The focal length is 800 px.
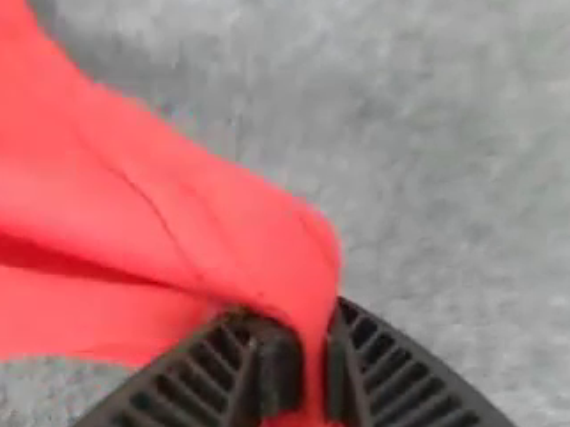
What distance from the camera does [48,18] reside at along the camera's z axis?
1.058ft

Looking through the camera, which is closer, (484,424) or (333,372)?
(484,424)

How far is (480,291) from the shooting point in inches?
14.28

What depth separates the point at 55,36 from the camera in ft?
1.058

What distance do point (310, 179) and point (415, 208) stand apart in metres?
0.051

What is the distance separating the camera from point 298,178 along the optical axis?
345 mm

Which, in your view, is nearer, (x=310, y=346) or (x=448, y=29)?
(x=310, y=346)

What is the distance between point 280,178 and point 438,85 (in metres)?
0.089

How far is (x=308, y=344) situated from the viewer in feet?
0.422

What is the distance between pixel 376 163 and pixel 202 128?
0.078 meters

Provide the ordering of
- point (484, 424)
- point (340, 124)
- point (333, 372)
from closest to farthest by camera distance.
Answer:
1. point (484, 424)
2. point (333, 372)
3. point (340, 124)

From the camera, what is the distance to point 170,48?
0.333m

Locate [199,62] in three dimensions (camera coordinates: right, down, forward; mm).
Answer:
(-36, -63, 336)

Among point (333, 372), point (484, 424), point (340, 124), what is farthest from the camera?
point (340, 124)

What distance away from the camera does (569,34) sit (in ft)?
1.271

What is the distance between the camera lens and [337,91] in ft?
1.156

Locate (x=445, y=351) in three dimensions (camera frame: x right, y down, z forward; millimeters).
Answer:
(72, 62, 355)

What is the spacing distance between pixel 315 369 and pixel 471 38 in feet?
0.916

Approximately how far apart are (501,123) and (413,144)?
0.159 feet

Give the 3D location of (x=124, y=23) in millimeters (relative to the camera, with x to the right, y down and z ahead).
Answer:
(-65, -77, 330)

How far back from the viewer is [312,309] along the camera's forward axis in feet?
0.434

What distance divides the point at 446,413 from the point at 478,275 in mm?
267

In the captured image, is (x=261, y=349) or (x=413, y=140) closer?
(x=261, y=349)
